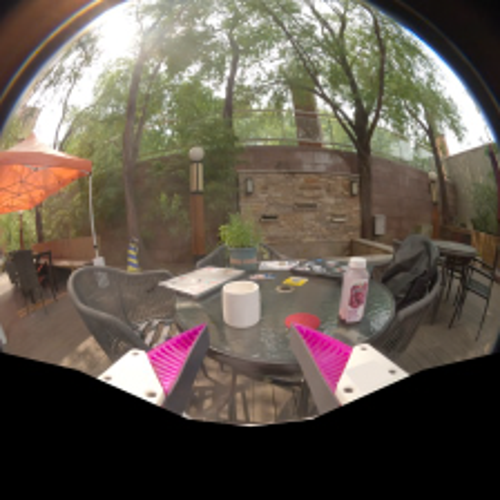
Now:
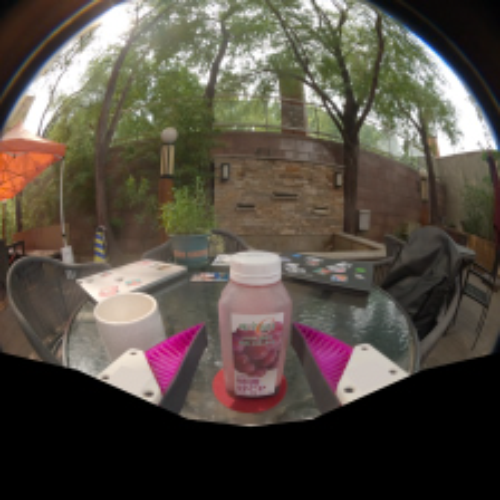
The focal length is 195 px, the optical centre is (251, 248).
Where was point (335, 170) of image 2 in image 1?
[351, 179]
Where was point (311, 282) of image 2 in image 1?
[331, 277]
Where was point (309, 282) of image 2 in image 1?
[330, 277]
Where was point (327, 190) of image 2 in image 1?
[344, 199]
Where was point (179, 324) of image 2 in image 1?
hidden
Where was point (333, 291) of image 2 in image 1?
hidden
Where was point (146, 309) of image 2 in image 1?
[249, 289]
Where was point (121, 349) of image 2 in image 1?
[242, 308]
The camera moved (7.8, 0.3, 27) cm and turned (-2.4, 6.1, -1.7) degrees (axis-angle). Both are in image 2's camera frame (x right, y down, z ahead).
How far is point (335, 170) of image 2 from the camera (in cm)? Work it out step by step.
Match in image 1: (351, 179)
Lens distortion: too large to triangulate
Depth ≈ 318.1 cm
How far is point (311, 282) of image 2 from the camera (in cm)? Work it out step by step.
Match in image 1: (331, 277)
Lens distortion: too large to triangulate
Depth ≈ 48.9 cm
